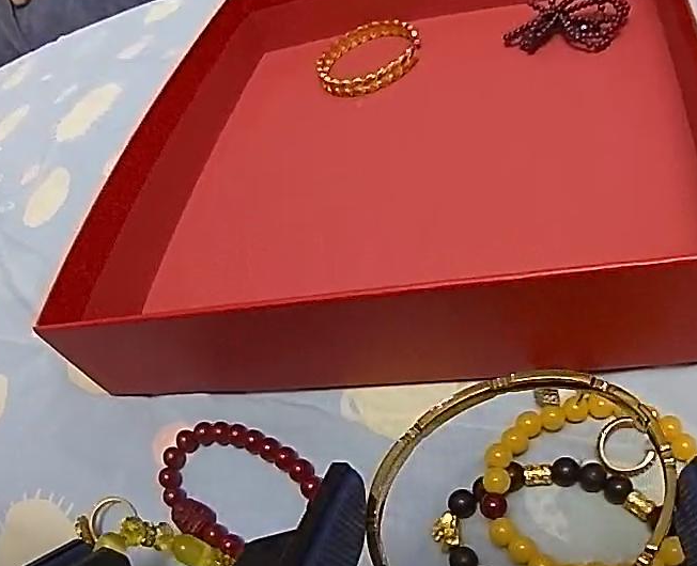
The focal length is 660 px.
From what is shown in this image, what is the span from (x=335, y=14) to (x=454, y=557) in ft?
1.007

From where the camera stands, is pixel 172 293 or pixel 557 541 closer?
pixel 557 541

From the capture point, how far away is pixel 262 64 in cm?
38.9

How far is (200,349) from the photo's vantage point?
0.701 ft

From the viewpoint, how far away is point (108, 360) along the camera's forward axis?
0.235 meters

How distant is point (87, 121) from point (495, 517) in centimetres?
40.8

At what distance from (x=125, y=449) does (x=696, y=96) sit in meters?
0.256

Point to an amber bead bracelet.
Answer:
[573,515]

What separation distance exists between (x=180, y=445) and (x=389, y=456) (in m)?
0.083

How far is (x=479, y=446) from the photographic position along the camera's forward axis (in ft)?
0.623

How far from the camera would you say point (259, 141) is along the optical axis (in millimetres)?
335

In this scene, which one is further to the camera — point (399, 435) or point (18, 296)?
point (18, 296)

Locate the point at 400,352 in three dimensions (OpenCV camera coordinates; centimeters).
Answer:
(1.5, 2.1, 19.5)

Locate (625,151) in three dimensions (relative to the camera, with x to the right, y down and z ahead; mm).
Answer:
(107, -53, 240)

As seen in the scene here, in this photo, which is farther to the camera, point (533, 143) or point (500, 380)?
point (533, 143)

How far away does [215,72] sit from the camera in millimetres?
350

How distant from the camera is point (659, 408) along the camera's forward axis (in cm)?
17.4

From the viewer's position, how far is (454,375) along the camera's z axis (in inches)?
7.93
